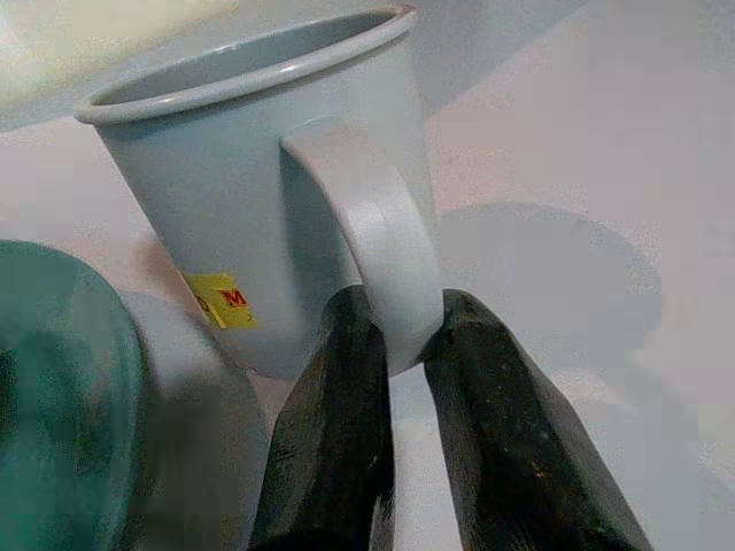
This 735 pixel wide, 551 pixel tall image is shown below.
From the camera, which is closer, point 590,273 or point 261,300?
point 261,300

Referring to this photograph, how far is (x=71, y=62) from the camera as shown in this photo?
1.313 ft

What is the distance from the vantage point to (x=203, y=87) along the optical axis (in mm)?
81

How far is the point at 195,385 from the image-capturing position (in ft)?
0.484

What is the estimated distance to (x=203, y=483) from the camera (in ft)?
0.408

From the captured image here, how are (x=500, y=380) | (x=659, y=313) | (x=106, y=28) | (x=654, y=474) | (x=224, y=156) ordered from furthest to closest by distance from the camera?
(x=106, y=28)
(x=659, y=313)
(x=654, y=474)
(x=224, y=156)
(x=500, y=380)

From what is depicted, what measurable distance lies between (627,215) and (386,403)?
5.80 inches

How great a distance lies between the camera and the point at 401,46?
0.102 meters

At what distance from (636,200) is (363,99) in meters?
0.133

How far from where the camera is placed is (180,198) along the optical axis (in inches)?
3.90

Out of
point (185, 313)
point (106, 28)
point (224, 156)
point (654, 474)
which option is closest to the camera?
point (224, 156)

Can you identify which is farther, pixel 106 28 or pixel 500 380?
pixel 106 28

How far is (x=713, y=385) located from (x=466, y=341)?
0.093 metres

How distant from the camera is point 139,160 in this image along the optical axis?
0.318ft

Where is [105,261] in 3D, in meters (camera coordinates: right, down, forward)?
(-0.110, -0.005, 0.196)

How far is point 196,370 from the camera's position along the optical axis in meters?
0.151

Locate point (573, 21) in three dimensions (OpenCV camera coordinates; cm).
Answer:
(13.7, -16.6, 30.4)

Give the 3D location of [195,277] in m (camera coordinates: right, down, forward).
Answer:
(-0.043, 0.001, 0.118)

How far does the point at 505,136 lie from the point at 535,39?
0.385 ft

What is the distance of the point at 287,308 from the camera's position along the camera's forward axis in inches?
4.60

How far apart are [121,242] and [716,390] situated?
221mm

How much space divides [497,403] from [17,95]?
0.443 meters

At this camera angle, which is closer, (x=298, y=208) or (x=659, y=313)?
(x=298, y=208)
